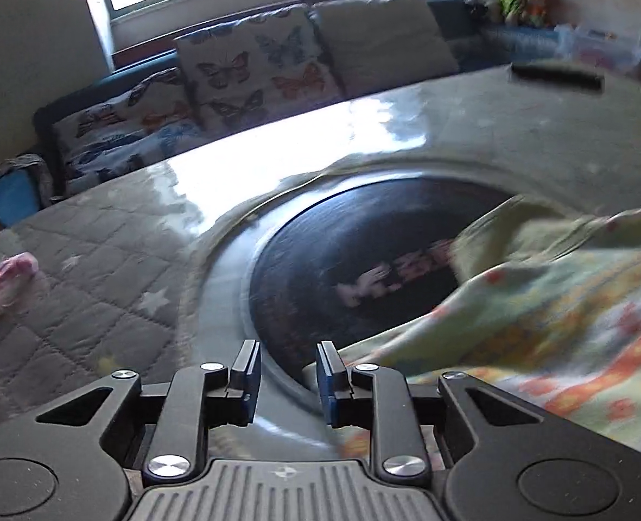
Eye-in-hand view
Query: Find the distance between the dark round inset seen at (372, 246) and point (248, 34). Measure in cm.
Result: roughly 157.9 centimetres
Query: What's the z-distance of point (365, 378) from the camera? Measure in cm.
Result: roughly 11.0 centimetres
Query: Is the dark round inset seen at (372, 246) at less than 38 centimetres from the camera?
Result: yes
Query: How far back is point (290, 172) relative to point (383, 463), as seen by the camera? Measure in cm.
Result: roughly 33.2 centimetres
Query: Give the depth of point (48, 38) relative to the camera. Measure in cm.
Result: roughly 133.1 centimetres
